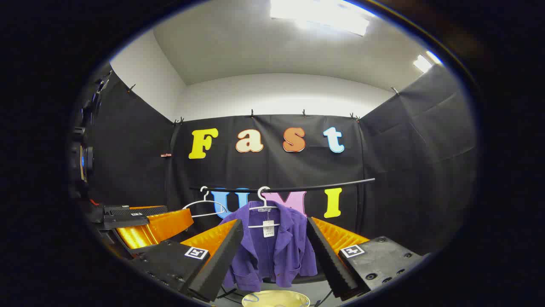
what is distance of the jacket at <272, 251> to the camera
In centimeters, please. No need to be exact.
about 44 centimeters
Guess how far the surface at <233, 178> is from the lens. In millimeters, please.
about 986 millimeters
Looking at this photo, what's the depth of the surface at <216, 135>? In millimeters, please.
about 1100 millimeters
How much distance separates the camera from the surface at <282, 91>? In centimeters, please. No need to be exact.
about 182 centimeters
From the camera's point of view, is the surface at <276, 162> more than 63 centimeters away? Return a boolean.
true
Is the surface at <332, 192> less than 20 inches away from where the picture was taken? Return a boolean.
false
